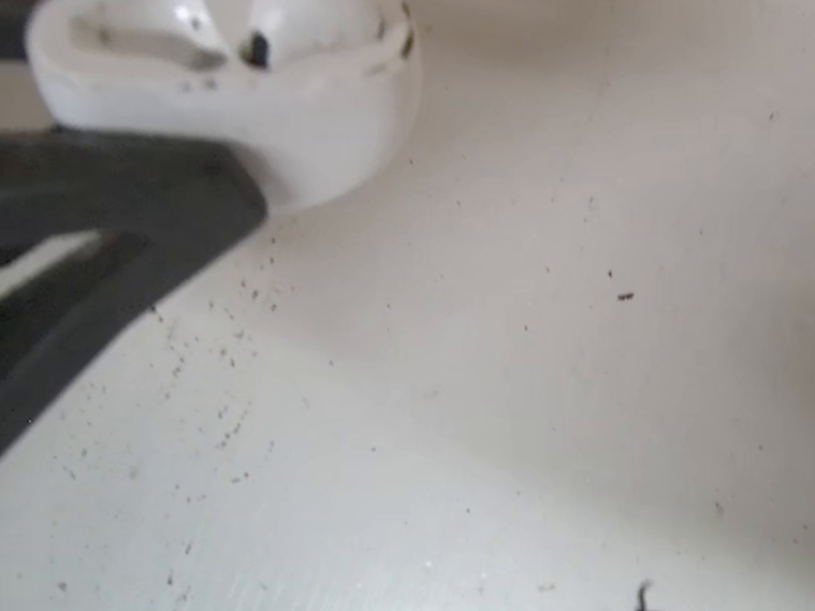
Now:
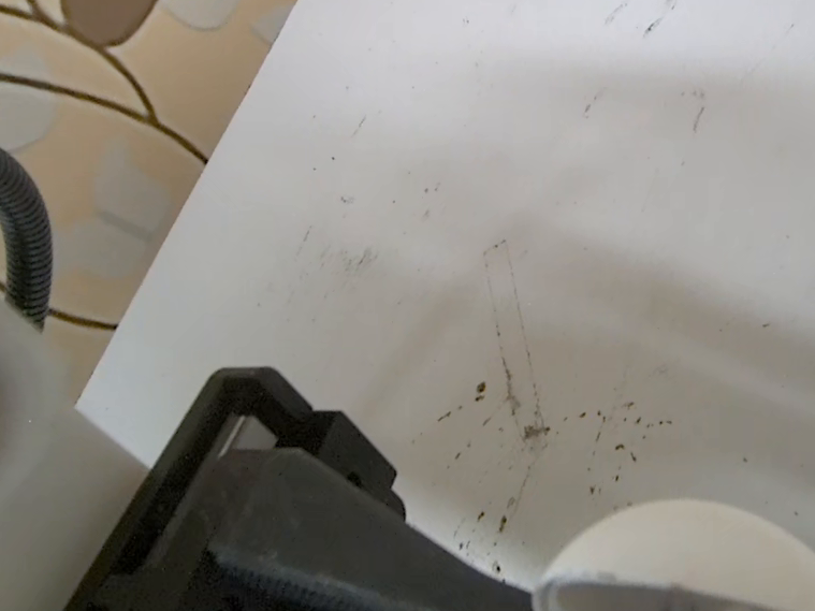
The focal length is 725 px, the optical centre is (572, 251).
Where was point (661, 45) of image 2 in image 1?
out of view
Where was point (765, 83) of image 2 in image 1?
out of view
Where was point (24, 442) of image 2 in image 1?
moved
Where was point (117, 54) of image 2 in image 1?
out of view
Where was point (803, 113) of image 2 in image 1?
out of view
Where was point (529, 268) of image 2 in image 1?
out of view
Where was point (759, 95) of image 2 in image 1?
out of view
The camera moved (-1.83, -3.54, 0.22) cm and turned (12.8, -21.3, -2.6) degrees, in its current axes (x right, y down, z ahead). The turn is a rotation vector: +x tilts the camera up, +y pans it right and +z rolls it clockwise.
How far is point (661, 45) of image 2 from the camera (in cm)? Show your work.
Same point in image 1: out of view, so can't triangulate
Estimated depth ≈ 30.9 cm
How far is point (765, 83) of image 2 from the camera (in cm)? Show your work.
Same point in image 1: out of view, so can't triangulate
Estimated depth ≈ 27.2 cm
